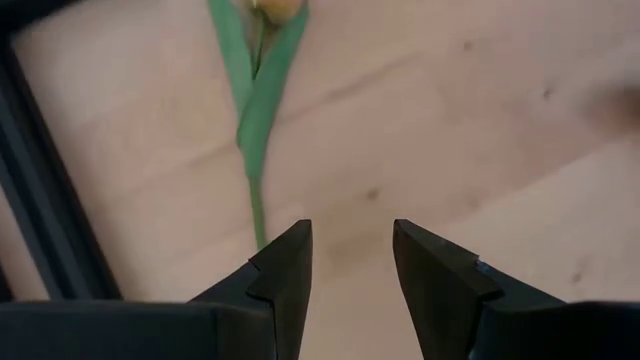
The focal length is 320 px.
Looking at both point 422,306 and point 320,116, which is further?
point 320,116

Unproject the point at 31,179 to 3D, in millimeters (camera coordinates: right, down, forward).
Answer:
(-156, -2, 172)

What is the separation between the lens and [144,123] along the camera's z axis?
0.186 meters

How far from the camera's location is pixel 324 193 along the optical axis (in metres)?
0.182

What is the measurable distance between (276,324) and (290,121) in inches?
5.45

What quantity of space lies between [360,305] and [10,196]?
0.646 feet

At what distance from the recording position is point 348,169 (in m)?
0.182

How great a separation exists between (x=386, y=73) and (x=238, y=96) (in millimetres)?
84

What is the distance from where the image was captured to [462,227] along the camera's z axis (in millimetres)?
179

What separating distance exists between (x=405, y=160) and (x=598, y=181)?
0.107 meters

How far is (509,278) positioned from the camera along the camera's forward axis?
6.6cm

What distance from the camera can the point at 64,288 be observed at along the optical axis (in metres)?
0.169

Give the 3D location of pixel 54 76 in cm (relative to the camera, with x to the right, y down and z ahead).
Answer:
(-15.8, -6.3, 18.8)

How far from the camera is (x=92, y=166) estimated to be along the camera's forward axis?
186 mm

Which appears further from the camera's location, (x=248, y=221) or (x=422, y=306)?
(x=248, y=221)

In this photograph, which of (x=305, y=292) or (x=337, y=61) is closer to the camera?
(x=305, y=292)

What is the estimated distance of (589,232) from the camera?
0.578 feet
